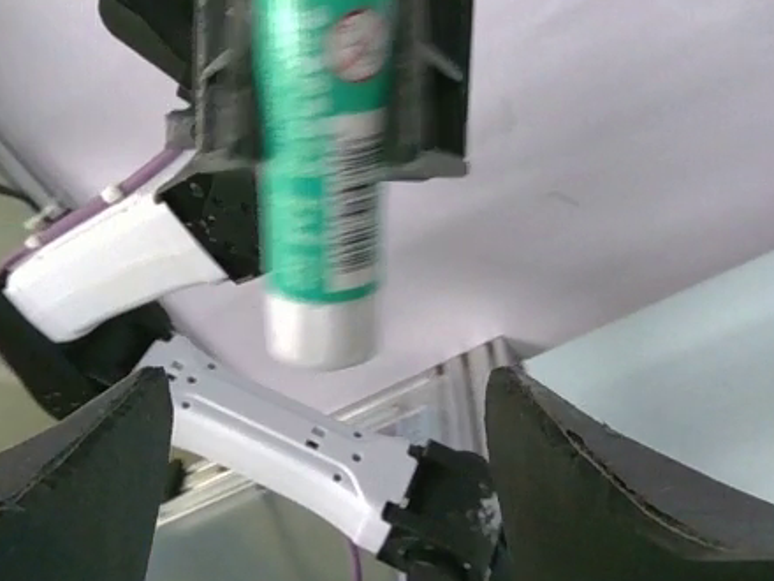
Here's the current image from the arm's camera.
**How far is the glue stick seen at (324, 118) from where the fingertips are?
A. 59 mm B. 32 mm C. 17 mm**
A.

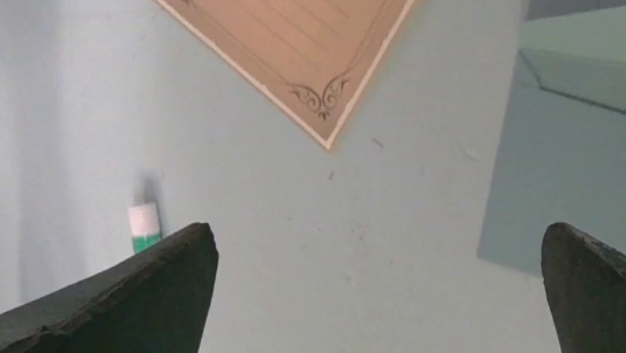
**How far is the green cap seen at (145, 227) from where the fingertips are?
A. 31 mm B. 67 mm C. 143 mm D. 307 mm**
D.

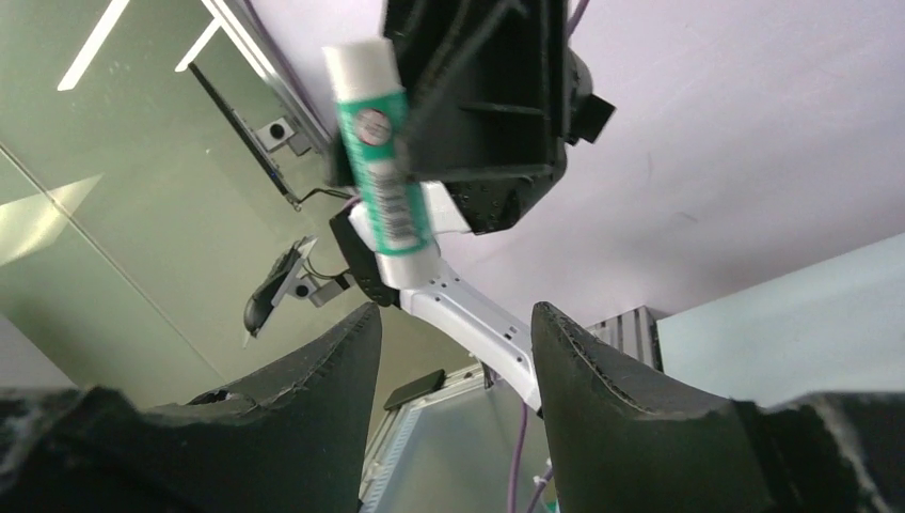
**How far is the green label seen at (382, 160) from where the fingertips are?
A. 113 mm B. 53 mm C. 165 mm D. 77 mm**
B.

